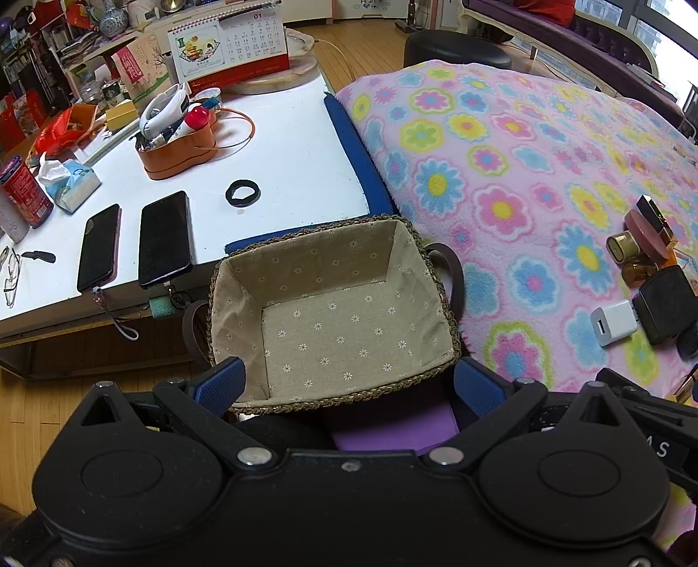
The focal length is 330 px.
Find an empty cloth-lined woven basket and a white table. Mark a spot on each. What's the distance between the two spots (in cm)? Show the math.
Empty cloth-lined woven basket: pixel (436, 288), depth ~ 31.8 cm
White table: pixel (279, 144), depth ~ 50.3 cm
Difference across the image ~ 31.5 cm
Depth difference = 50.3 - 31.8 = 18.5 cm
Distance = sqrt(difference across the image**2 + depth difference**2) = sqrt(31.5**2 + 18.5**2) = 36.5 cm
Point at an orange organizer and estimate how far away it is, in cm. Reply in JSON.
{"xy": [179, 148], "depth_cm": 44.4}
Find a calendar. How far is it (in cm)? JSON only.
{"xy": [231, 48], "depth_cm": 51.9}
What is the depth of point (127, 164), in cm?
50.8
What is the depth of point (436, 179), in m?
0.35
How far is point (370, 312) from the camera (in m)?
0.41
